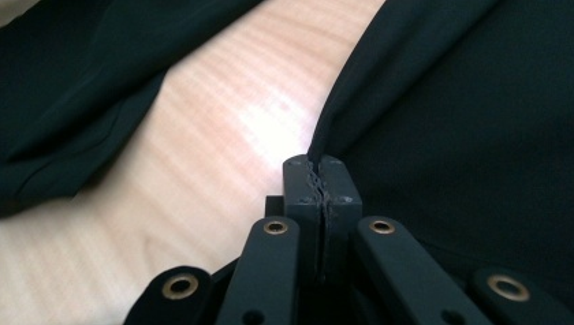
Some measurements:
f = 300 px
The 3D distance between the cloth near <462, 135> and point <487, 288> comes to 67 mm.
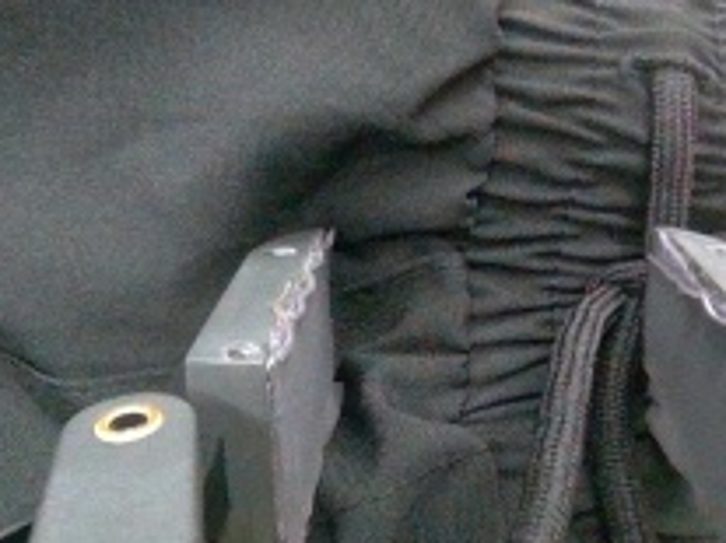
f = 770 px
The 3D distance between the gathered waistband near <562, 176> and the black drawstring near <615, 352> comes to 24 mm.
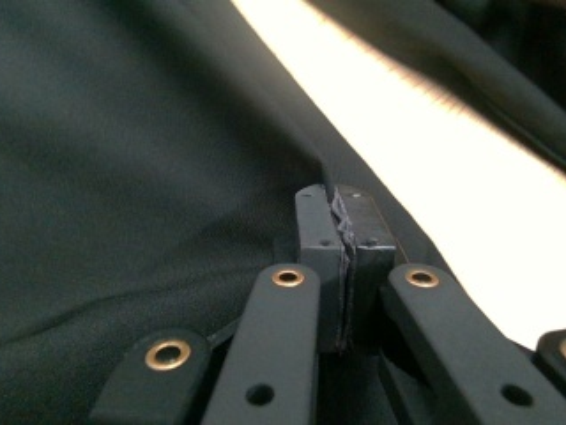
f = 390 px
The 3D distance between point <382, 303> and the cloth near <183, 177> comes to 96 mm.
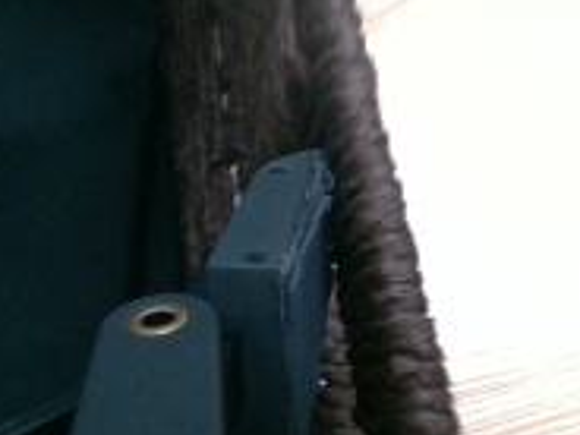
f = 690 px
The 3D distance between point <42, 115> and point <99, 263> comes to 50 mm.
